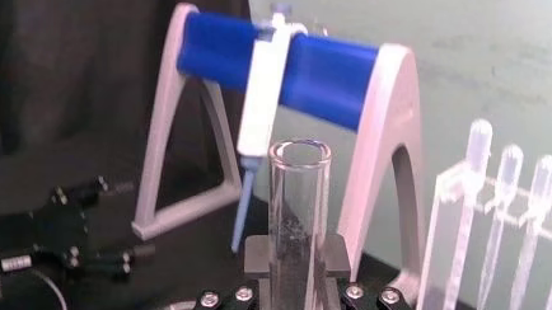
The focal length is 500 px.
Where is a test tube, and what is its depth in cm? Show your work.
Location: (300, 163)
Endpoints: (270, 245), (322, 245)
Size in pixels = 322 - 270 = 52 px
True size ~ 1.5 cm
Depth = focal length * true size / size in pixels = 500 * 1.5 / 52 = 14.4 cm
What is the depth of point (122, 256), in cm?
42.3
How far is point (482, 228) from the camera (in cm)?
79.6
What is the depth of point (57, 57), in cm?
83.4
